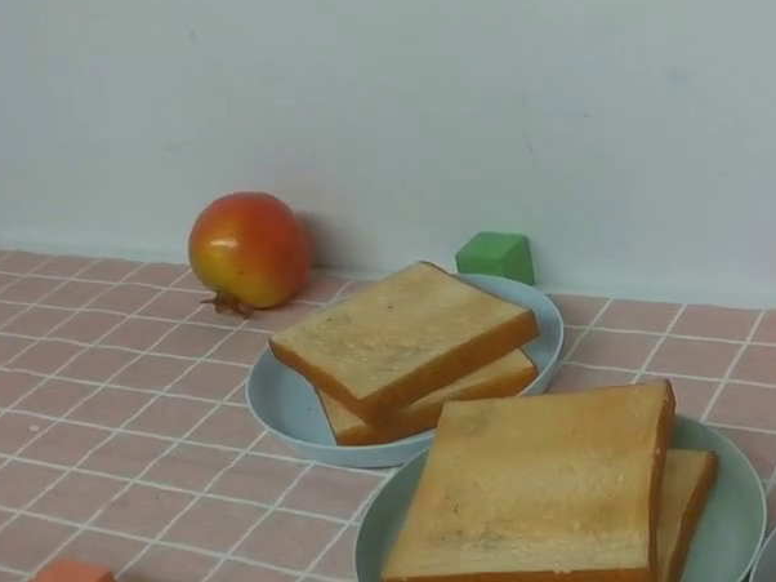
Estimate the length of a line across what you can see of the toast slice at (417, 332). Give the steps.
Physical span ≈ 11.4 cm
Edges: (313, 387), (490, 294)
Span in the image = √((490 − 313)² + (387 − 294)²) = 200 px
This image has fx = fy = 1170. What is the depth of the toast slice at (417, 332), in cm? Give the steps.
Distance = focal length × physical span ÷ span in the image = 1170 × 11.4 ÷ 200 = 66.7 cm
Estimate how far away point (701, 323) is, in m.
0.676
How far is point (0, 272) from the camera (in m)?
0.945
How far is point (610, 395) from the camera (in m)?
0.538
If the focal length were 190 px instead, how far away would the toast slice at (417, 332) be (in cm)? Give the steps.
Distance = focal length × physical span ÷ span in the image = 190 × 11.4 ÷ 200 = 10.8 cm
